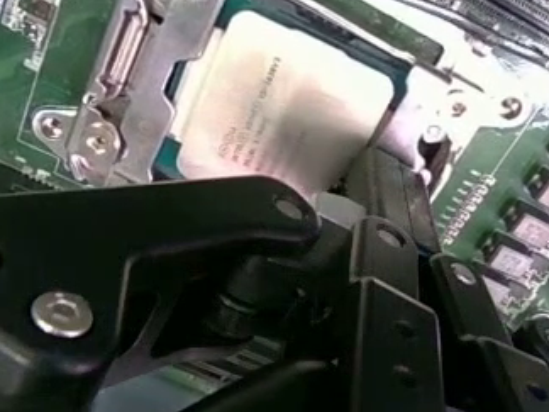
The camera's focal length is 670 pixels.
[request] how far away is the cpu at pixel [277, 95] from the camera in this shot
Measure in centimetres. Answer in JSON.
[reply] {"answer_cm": 15.1}
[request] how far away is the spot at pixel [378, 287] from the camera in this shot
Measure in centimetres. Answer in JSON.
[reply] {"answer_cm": 9.9}
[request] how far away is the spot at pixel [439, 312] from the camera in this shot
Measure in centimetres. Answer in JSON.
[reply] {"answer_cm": 11.4}
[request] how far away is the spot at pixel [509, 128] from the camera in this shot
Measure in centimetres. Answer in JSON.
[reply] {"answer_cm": 15.8}
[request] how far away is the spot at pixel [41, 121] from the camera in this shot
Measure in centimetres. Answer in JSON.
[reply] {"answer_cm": 16.9}
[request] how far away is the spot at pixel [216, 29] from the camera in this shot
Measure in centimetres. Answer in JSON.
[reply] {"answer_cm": 14.8}
